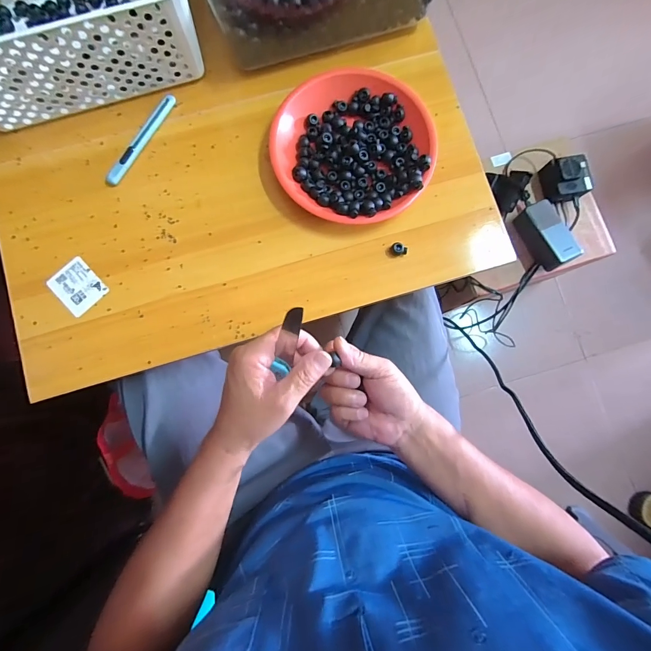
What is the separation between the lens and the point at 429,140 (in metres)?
0.416

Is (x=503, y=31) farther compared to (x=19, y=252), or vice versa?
(x=503, y=31)

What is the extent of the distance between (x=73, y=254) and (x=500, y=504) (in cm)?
54.8

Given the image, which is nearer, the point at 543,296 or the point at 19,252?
the point at 19,252

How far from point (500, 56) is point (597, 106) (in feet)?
1.400

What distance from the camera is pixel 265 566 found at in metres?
0.316

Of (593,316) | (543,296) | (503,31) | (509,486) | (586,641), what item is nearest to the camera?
(586,641)

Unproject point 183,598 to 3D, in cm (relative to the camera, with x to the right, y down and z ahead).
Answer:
(-12.7, 24.4, 30.6)

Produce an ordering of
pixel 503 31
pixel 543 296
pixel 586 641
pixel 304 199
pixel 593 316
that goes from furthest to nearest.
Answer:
pixel 503 31, pixel 593 316, pixel 543 296, pixel 304 199, pixel 586 641

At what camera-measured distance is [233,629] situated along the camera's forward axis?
0.243 m

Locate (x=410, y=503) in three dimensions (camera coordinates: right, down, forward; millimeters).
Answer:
(82, 172, 332)

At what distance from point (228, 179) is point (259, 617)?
0.442 meters

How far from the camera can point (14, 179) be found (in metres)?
0.427

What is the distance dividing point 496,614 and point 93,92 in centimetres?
63.3

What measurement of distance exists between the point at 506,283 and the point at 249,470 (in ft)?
1.971

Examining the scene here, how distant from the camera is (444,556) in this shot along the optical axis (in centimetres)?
27.3

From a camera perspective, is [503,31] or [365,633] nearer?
[365,633]

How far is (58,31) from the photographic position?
0.339 meters

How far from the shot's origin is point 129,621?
0.295 metres

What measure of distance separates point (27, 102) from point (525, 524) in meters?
0.714

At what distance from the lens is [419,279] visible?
16.63 inches

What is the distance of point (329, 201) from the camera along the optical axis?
0.404 m

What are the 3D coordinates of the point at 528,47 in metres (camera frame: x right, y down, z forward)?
(0.742, -1.014, 1.252)
